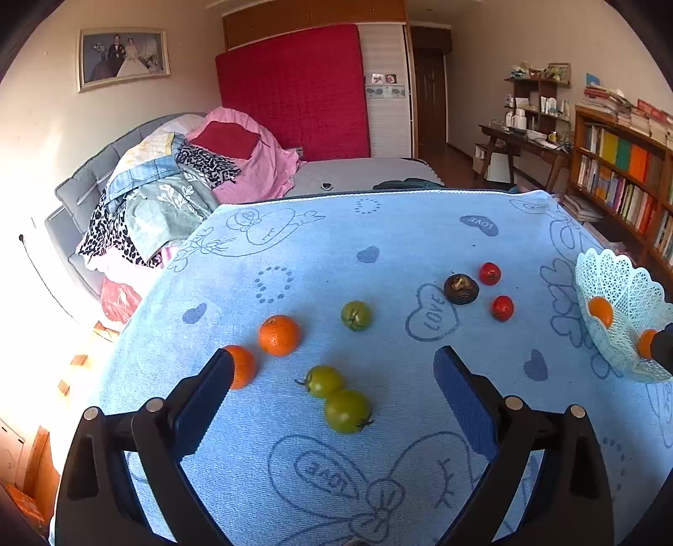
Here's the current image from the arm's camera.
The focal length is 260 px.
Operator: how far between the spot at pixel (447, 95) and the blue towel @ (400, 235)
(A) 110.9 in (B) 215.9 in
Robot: B
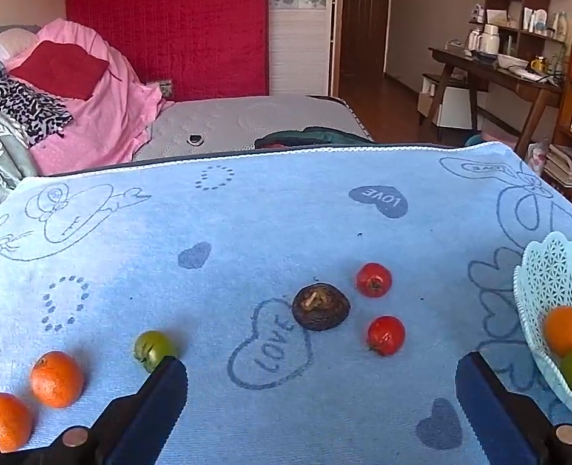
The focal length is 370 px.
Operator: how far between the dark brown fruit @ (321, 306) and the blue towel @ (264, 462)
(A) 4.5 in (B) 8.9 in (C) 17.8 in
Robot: A
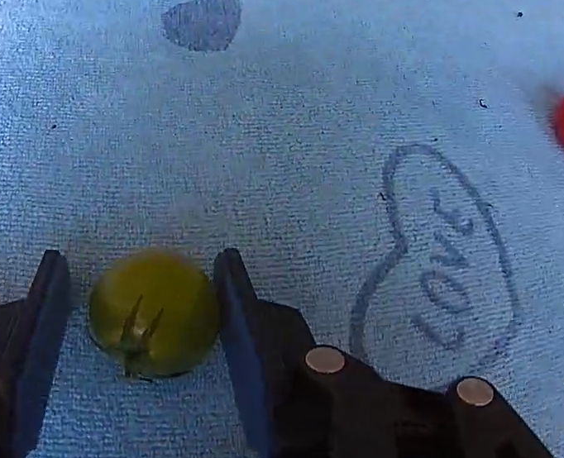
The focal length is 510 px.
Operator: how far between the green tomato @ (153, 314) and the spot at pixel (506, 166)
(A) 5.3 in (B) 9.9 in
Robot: A
